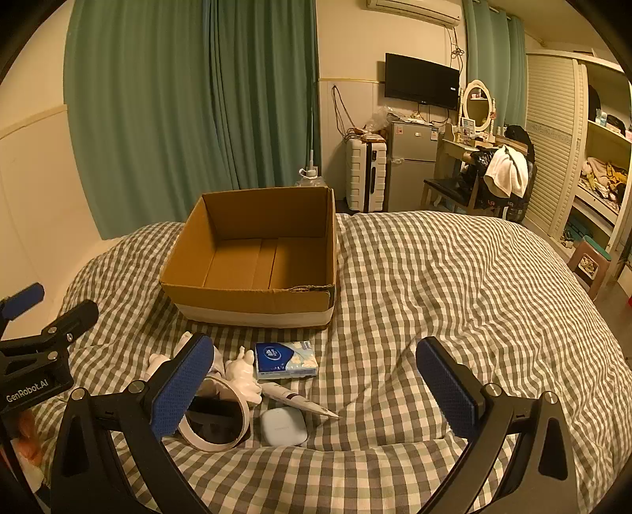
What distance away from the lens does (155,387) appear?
61mm

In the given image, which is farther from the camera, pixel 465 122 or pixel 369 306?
pixel 465 122

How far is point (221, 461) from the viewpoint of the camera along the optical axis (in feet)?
0.507

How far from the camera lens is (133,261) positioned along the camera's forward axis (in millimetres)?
363

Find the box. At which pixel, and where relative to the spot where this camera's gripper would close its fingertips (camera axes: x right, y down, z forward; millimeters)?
[253, 253], offset (-110, -60, 288)

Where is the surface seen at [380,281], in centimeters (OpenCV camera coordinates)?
(9.8, 2.2, 36.1)

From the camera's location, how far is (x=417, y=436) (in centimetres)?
17.7

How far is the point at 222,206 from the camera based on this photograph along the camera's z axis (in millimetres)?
380

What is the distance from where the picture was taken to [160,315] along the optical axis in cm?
32.3

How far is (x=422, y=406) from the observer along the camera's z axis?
20.1 cm

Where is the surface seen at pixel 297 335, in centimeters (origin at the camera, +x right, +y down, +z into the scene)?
(-2.5, 9.4, 32.2)

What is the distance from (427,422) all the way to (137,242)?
56.3 cm

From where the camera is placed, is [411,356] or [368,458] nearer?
[368,458]

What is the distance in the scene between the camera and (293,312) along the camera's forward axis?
28.2 centimetres

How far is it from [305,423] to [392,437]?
96 mm

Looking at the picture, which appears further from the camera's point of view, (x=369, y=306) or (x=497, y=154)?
(x=497, y=154)

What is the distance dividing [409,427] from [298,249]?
0.322m

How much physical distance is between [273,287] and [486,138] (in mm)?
1827
